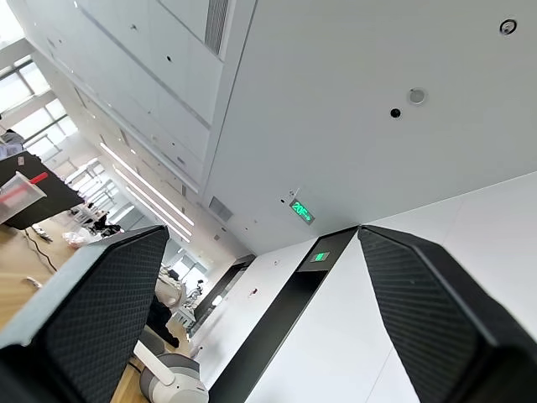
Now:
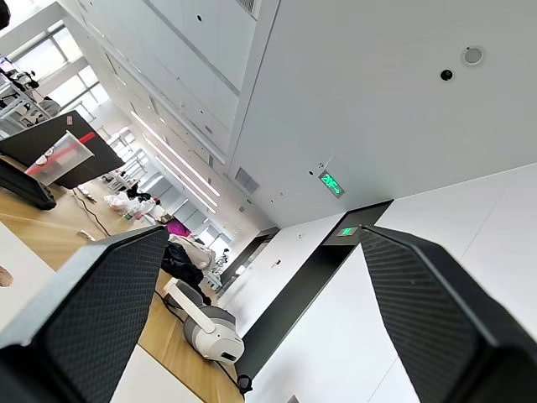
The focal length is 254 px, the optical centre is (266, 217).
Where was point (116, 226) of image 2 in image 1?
hidden
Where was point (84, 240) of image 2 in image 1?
[30, 288]
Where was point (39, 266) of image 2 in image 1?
out of view
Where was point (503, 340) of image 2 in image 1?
on the gripper
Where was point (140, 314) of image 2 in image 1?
on the gripper
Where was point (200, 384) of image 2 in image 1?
out of view
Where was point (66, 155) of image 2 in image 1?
[15, 197]
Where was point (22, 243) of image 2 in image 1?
out of view
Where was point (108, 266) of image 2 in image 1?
on the gripper
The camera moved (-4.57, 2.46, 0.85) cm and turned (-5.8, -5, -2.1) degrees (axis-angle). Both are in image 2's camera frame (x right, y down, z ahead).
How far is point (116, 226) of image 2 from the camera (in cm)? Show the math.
In image 1: hidden, so can't triangulate
Depth by eye ≈ 105.8 cm
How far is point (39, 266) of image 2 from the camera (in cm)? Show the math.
In image 1: out of view, so can't triangulate
Depth by eye ≈ 39.0 cm
